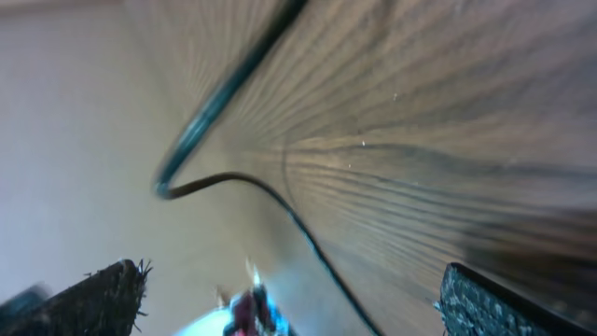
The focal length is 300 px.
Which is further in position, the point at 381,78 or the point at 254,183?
the point at 254,183

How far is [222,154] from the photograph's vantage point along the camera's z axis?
41.2 cm

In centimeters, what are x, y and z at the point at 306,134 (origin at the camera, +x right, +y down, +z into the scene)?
(0.6, -1.7, 16.3)

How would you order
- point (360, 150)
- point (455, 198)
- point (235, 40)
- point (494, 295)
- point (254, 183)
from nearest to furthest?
point (494, 295) → point (455, 198) → point (360, 150) → point (235, 40) → point (254, 183)

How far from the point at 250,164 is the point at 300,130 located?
14.1 centimetres

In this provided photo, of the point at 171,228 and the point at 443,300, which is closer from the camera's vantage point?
the point at 443,300

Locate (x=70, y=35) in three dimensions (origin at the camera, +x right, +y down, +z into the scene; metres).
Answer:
(-0.481, -0.279, 0.640)

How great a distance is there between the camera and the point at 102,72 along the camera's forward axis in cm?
66.7

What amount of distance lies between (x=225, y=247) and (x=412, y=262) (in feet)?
2.376

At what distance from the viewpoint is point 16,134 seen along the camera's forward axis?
0.613 metres

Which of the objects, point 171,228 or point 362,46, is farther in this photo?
point 171,228

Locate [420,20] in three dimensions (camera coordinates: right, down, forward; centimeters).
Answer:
(3.2, -3.8, 7.7)

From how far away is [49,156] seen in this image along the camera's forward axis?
638 millimetres

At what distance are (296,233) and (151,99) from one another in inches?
23.66

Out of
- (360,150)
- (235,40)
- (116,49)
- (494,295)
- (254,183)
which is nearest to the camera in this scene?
(494,295)

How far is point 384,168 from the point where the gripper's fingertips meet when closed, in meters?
0.053

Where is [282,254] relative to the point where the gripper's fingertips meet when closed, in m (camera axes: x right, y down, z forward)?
(-0.016, 0.069, 0.262)

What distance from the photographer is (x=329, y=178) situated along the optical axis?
0.161 meters

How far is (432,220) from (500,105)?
5.0 cm

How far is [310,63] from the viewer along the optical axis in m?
0.130

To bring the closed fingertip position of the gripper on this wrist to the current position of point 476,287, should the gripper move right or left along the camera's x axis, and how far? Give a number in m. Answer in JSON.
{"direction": "right", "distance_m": 0.047}

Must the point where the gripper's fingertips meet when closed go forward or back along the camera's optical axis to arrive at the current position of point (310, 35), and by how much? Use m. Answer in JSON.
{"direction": "forward", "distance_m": 0.027}

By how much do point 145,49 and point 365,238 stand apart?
0.733 m

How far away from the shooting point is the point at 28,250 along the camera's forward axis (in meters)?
0.629

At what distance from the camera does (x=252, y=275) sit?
82.0 centimetres

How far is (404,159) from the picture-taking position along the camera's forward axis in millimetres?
105
